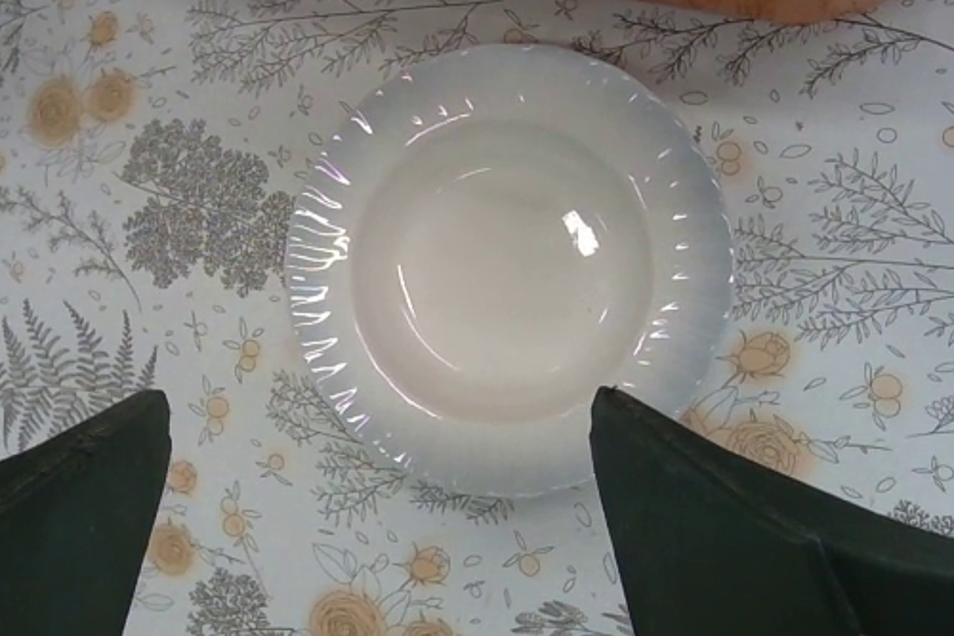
Q: What distance separates the white plate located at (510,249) from the camera?
(a) 590 mm (b) 326 mm
A: (b)
Q: Lateral offset direction of the white plate relative to the TCP: left or right?
(a) right (b) left
A: (a)
